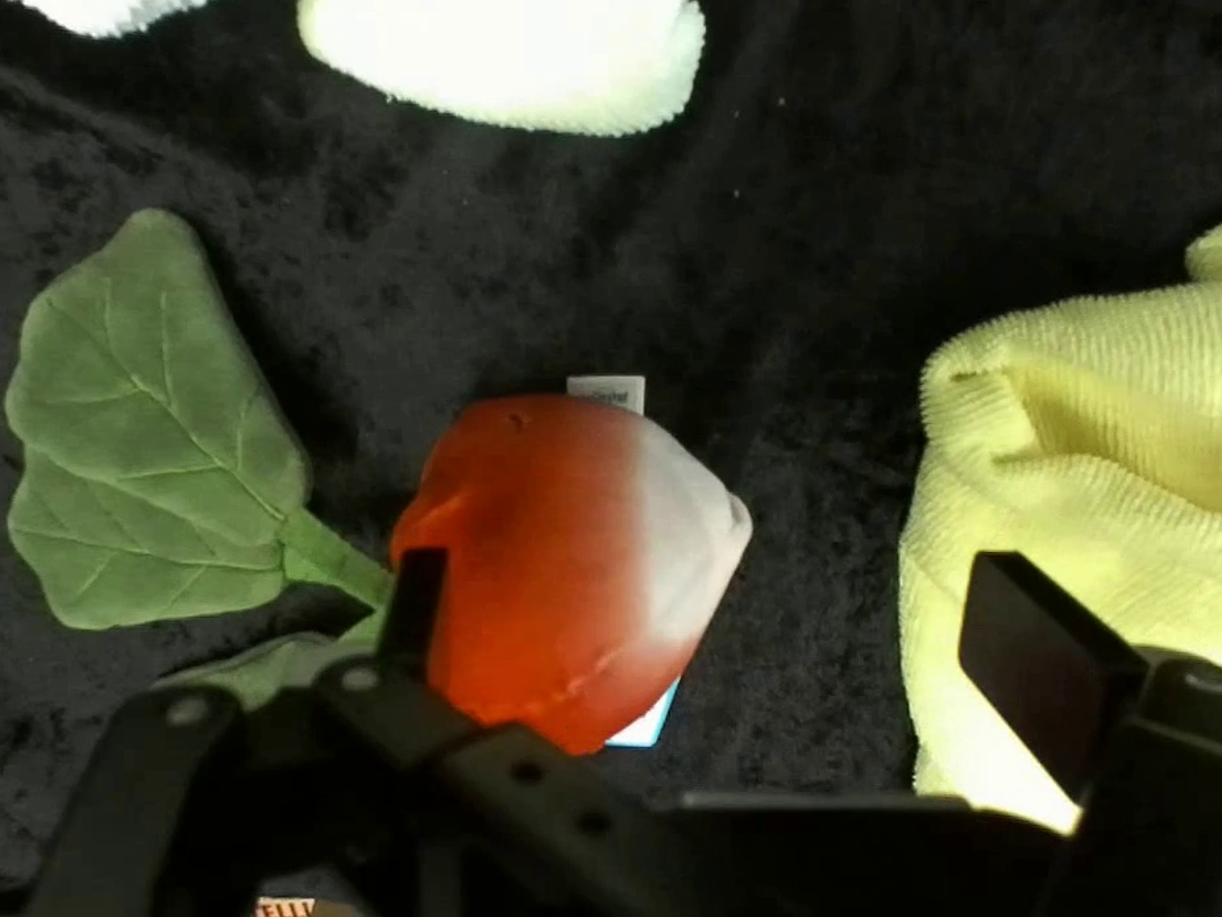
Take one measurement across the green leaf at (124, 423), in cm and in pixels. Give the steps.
Actual size ≈ 9.0 cm
Edges: (48, 289), (230, 609)
Size in pixels = √((230 - 48)² + (609 - 289)²) = 368 px
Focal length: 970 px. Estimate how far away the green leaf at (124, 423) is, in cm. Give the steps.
Depth = focal length × actual size / size in pixels = 970 × 9.0 / 368 = 23.7 cm
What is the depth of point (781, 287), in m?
0.225
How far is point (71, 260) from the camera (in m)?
0.234
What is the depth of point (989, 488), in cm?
20.8
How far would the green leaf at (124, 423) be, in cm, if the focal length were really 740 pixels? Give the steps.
Depth = focal length × actual size / size in pixels = 740 × 9.0 / 368 = 18.1 cm
